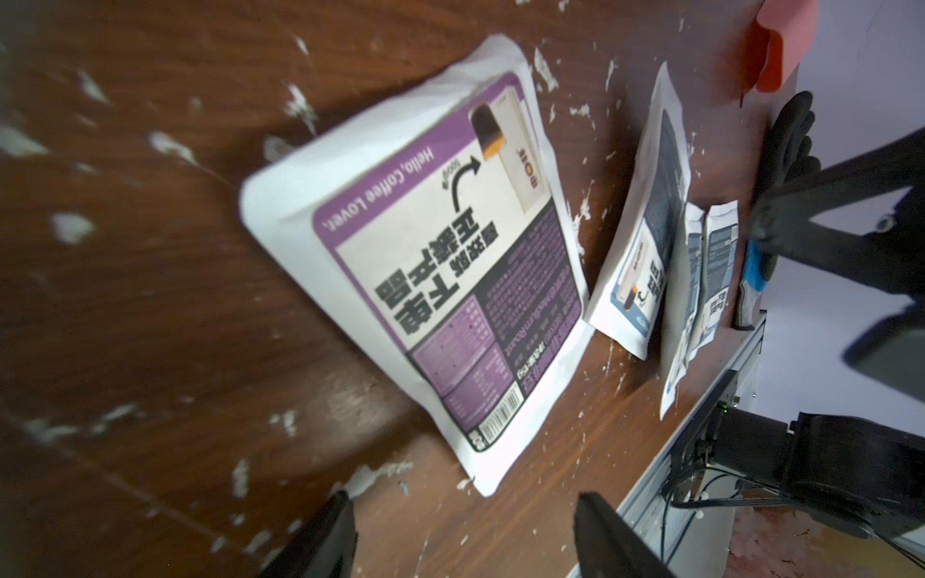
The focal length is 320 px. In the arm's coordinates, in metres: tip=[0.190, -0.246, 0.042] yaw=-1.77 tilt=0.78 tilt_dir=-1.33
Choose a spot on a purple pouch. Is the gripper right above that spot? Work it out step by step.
Purple pouch: at (425, 260)
Where the gripper would land: (419, 462)
Offset right in the image ≈ -0.005 m
Offset up in the image ≈ 0.064 m
Image right, in the arm's axes = (cos(yaw), sin(yaw)) = (cos(-1.77), sin(-1.77)) = (-0.198, -0.980)
Image up, in the arm's axes = (-sin(yaw), cos(yaw)) = (0.980, -0.198)
Move = offset right × image right + offset up × image up = -0.005 × (-0.198, -0.980) + 0.064 × (0.980, -0.198) = (0.064, -0.008) m
New position = tip + move = (0.190, -0.246) + (0.064, -0.008) = (0.254, -0.254) m
Distance to move = √(0.064² + (-0.008)²) = 0.064 m
Lined up (within 0.02 m)? 0.064 ≥ 0.02, so no
